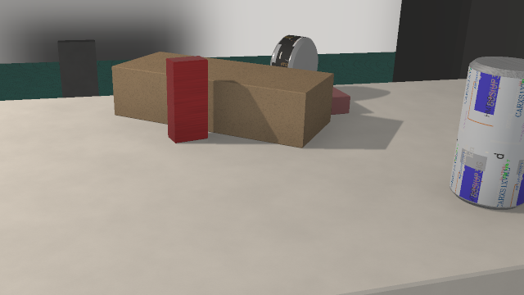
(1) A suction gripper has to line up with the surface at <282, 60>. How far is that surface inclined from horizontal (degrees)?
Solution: 68°
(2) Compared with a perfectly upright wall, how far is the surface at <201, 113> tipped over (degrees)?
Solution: 0°
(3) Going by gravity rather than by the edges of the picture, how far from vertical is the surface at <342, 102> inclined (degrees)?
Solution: 0°
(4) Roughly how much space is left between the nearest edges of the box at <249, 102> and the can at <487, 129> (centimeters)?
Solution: 16 cm
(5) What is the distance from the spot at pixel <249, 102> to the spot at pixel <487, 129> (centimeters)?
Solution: 26 cm
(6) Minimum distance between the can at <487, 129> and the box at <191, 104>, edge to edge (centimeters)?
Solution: 26 cm
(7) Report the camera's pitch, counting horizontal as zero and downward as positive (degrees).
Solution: 21°
